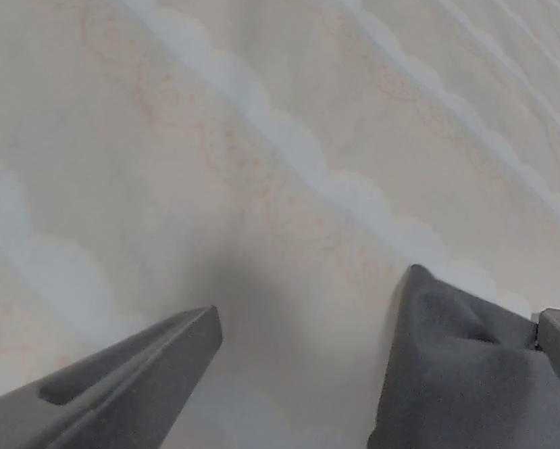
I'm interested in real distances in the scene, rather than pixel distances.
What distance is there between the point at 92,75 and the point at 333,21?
0.320 feet

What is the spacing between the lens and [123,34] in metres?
0.10

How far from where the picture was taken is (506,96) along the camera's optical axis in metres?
0.17

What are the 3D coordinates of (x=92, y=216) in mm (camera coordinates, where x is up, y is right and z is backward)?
(1, -49, -91)

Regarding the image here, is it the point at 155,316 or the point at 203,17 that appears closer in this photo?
the point at 155,316

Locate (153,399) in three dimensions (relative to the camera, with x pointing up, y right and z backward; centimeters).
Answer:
(-3.8, -2.9, -7.6)

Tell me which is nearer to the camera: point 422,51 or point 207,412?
point 207,412

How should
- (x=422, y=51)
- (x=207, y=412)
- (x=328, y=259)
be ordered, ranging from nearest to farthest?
(x=207, y=412) → (x=328, y=259) → (x=422, y=51)

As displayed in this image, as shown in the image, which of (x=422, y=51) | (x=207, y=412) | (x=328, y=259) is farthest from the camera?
(x=422, y=51)

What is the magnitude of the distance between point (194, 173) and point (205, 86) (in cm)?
3.0

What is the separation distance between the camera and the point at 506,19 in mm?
195

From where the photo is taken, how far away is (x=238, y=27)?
0.12 m

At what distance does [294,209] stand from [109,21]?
8.7 centimetres

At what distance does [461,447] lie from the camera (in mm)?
91

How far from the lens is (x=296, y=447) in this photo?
92mm

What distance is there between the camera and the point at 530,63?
0.19 meters

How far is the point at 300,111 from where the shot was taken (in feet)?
0.39

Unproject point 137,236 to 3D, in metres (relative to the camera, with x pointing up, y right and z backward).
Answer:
(-0.004, -0.037, -0.094)

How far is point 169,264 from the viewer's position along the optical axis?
0.311ft

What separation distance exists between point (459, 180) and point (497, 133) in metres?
0.05

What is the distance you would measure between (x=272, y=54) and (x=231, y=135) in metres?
0.04

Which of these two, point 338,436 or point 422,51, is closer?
point 338,436

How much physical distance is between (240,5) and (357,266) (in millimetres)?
105
